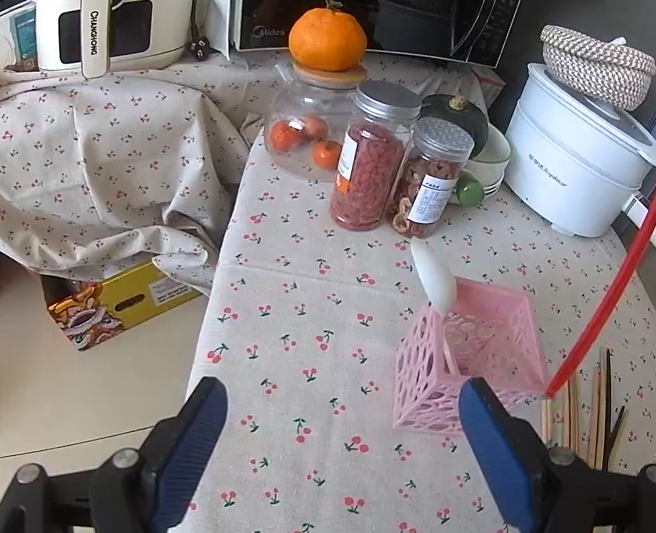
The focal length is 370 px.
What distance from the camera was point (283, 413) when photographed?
25.1 centimetres

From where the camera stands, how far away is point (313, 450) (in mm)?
236

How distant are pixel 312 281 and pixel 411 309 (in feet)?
0.31

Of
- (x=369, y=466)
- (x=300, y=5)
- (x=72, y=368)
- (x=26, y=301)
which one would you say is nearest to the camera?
(x=369, y=466)

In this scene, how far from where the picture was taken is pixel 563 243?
43.7cm

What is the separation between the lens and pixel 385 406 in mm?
265

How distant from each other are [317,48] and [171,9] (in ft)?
0.77

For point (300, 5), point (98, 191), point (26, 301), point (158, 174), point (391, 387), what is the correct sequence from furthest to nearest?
point (26, 301) > point (158, 174) > point (98, 191) > point (300, 5) > point (391, 387)

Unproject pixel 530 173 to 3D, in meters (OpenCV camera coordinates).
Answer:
(0.270, -0.129, 0.430)

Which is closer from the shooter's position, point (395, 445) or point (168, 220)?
point (395, 445)

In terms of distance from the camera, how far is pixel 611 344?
334 millimetres

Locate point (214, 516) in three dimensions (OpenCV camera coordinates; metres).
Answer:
(-0.077, 0.162, 0.192)

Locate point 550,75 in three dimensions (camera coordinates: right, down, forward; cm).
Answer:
(30.4, -27.2, 39.3)

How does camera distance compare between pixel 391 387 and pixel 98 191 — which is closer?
pixel 391 387

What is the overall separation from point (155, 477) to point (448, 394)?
17.5 cm

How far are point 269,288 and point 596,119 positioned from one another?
0.41 m

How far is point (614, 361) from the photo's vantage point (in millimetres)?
318

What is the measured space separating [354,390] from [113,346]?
513mm

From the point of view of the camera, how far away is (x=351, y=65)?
1.157 feet

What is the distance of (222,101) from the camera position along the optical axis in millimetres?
460

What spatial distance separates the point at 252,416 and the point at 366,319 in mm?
128

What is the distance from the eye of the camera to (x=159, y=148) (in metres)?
0.44
